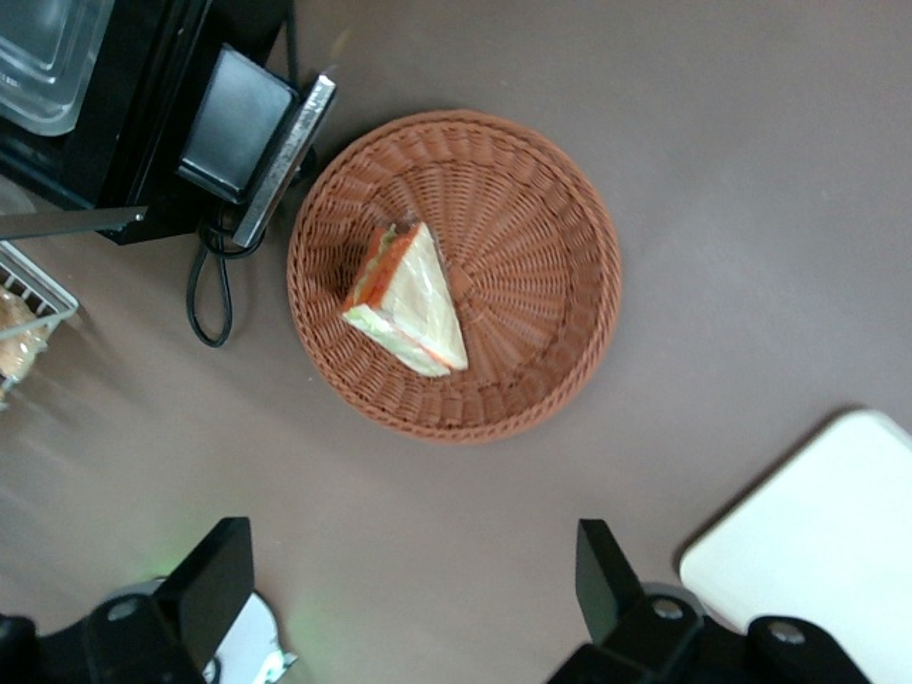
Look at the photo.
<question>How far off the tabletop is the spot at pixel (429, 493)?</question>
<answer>Measured up from the tabletop, the spot at pixel (429, 493) is at 0.0 centimetres.</answer>
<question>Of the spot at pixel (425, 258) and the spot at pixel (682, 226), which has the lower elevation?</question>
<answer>Of the spot at pixel (425, 258) and the spot at pixel (682, 226), the spot at pixel (682, 226) is lower.</answer>
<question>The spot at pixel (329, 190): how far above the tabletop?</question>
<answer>Measured up from the tabletop, the spot at pixel (329, 190) is at 5.4 centimetres.</answer>
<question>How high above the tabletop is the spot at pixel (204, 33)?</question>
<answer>Measured up from the tabletop, the spot at pixel (204, 33) is at 10.7 centimetres.</answer>
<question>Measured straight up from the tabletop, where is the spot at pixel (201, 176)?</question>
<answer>Measured up from the tabletop, the spot at pixel (201, 176) is at 6.1 centimetres.</answer>
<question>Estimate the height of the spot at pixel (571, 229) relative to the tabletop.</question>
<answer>The spot at pixel (571, 229) is 2.8 centimetres above the tabletop.</answer>
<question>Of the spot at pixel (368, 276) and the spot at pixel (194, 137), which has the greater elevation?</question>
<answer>The one that's higher is the spot at pixel (368, 276).</answer>
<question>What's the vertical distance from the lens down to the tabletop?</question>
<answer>The camera is 53.0 centimetres above the tabletop.</answer>
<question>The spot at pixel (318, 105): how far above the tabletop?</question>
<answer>The spot at pixel (318, 105) is 8.0 centimetres above the tabletop.</answer>
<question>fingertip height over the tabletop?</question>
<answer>The fingertips are 39.1 centimetres off the tabletop.</answer>
